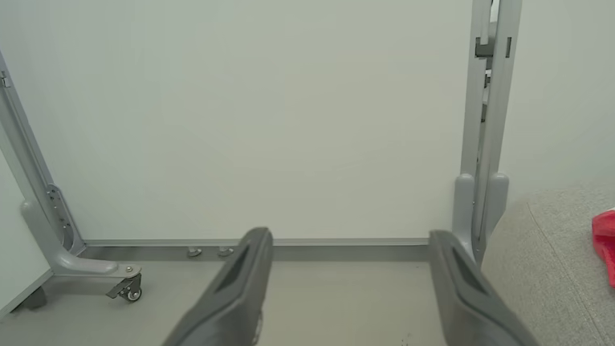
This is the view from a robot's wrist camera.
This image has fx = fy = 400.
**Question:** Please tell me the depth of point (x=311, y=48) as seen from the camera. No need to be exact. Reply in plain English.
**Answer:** 75cm or so.

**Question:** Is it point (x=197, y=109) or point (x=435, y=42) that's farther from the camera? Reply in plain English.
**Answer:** Point (x=197, y=109) is further away.

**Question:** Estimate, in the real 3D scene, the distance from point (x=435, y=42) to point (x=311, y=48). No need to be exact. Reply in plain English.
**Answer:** Approximately 22cm.

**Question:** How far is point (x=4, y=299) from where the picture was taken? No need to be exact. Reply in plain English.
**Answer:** Roughly 79cm.

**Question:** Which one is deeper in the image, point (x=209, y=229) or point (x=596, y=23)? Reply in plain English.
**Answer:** I'd go with point (x=209, y=229).

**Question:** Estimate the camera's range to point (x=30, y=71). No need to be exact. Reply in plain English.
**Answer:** Looks like 86cm.

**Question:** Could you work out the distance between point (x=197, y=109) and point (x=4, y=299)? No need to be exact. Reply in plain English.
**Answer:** It's about 53cm.

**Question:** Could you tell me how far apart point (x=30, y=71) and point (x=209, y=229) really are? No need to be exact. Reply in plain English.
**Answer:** Around 49cm, point to point.

